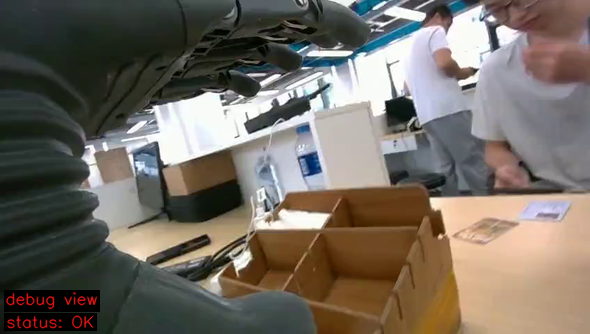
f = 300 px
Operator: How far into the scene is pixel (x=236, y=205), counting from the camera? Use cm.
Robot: 115.2cm
